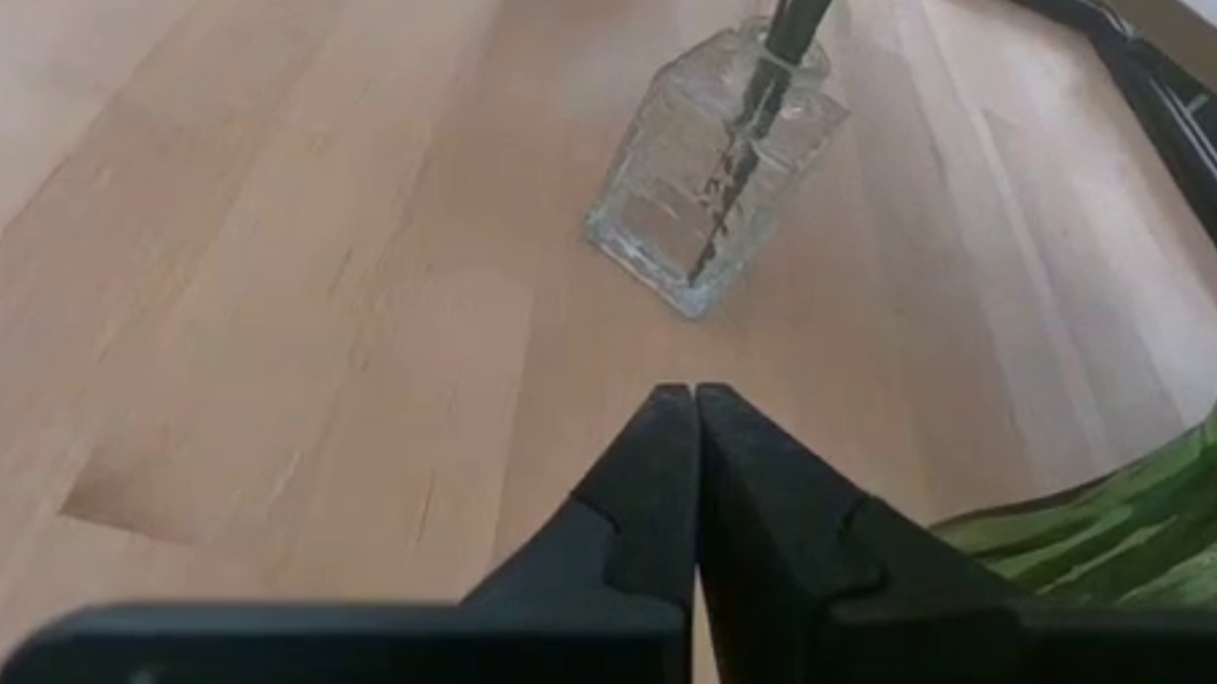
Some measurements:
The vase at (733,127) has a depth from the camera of 10.1 inches.
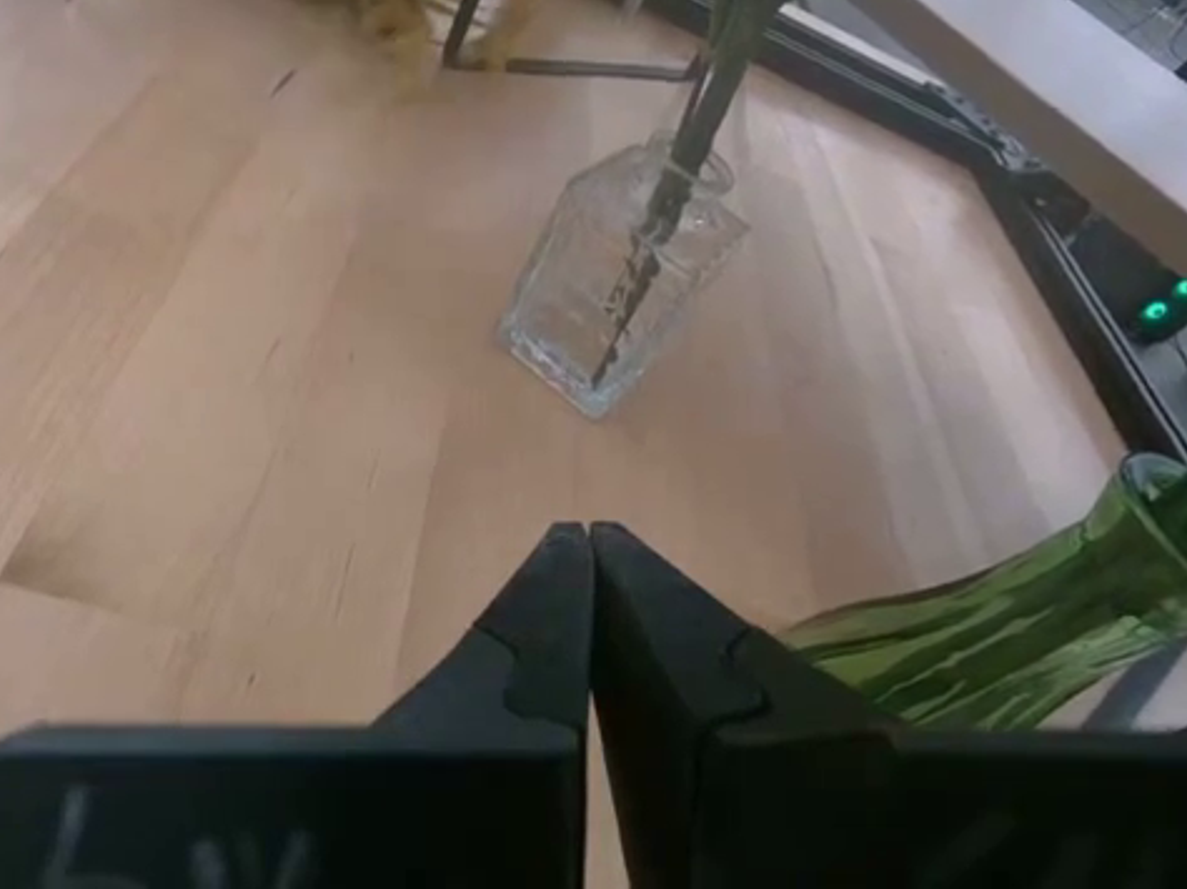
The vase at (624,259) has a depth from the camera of 10.0 inches.
